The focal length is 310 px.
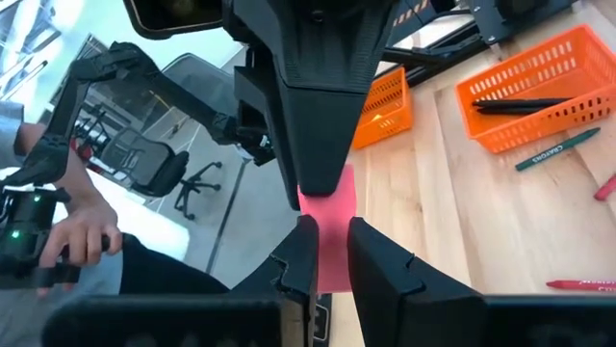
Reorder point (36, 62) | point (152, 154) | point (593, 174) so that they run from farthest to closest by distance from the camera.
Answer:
point (36, 62) → point (152, 154) → point (593, 174)

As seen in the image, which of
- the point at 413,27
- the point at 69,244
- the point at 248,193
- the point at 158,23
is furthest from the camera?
the point at 248,193

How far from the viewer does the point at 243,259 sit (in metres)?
2.08

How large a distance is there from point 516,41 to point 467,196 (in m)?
0.28

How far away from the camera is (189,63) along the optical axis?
1223 mm

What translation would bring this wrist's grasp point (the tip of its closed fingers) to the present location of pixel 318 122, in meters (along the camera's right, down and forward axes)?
(-0.006, -0.036, -0.005)

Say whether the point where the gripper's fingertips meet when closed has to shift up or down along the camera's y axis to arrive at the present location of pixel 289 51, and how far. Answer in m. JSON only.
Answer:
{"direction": "up", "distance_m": 0.059}

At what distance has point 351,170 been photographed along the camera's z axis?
112 millimetres

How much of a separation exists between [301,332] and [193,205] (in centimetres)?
330.2

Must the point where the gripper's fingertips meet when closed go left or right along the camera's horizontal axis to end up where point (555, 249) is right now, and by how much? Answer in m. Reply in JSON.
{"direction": "right", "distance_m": 0.243}

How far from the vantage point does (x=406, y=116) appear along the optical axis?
1.704 feet

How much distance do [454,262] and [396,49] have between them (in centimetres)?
38.3

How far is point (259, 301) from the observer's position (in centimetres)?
3.5

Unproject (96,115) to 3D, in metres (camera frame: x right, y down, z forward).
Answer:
(-2.726, -0.797, 4.036)

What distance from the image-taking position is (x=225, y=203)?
2712mm

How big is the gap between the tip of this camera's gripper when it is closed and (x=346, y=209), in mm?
8

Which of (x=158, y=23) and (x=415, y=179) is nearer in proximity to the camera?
(x=158, y=23)

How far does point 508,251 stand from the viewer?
13.33 inches

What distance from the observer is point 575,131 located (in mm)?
358

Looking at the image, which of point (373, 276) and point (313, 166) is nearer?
point (373, 276)

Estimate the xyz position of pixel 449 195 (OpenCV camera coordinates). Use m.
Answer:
(0.197, 0.026, 0.423)

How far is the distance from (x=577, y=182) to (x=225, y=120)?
0.65m

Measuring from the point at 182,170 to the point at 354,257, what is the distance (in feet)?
10.27

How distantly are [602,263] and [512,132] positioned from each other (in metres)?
0.16

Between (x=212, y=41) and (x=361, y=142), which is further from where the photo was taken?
(x=212, y=41)

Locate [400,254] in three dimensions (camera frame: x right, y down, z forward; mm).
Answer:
(23, 19, 75)

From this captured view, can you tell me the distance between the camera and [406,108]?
51.2cm
